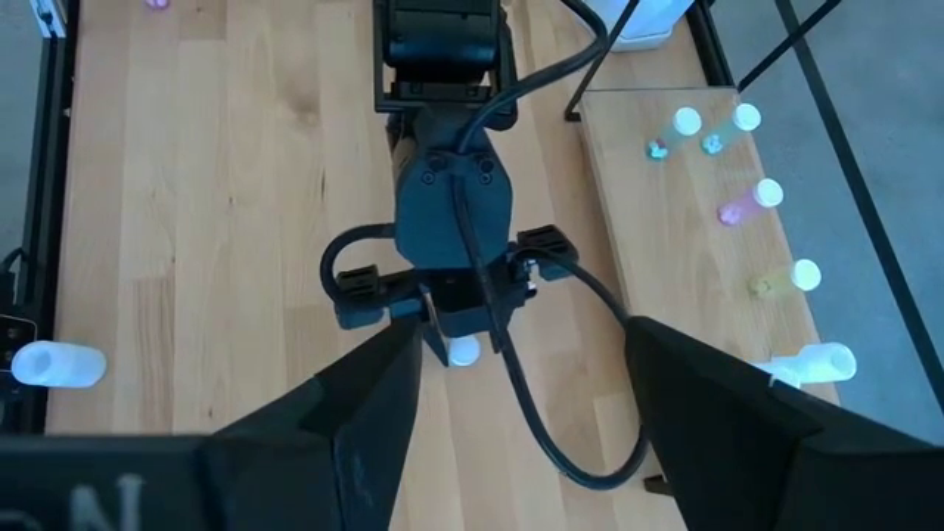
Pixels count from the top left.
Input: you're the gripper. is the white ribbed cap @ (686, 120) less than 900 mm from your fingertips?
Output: yes
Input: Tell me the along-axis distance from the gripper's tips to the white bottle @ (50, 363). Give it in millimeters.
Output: 204 mm
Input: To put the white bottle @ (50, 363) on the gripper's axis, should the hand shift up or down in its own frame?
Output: down
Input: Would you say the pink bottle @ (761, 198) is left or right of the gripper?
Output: right
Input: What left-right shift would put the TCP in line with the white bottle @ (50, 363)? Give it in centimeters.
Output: 32.1 cm to the left
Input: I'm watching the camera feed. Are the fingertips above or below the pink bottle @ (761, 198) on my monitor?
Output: below
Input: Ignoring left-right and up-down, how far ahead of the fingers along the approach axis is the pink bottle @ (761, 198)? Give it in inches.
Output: 13.4 in
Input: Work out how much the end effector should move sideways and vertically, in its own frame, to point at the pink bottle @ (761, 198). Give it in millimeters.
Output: 261 mm to the right, 47 mm down
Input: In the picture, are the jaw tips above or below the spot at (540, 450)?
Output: above
